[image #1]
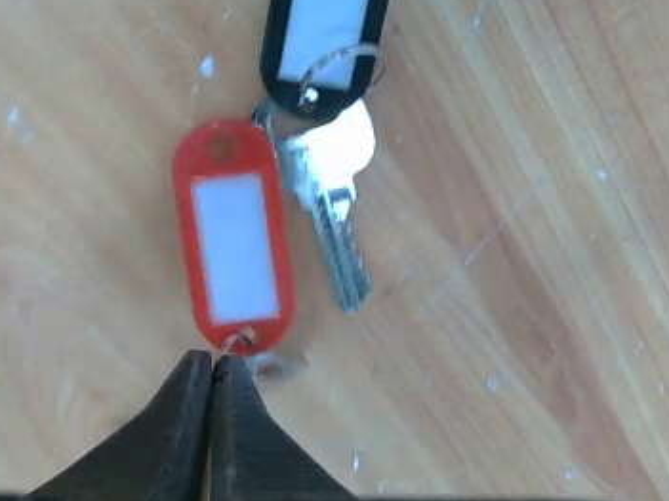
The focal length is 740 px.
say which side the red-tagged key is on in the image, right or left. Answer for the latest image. left
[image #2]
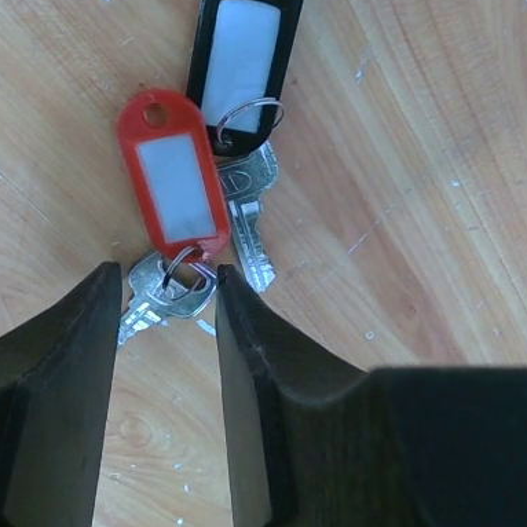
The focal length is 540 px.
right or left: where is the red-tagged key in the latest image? left
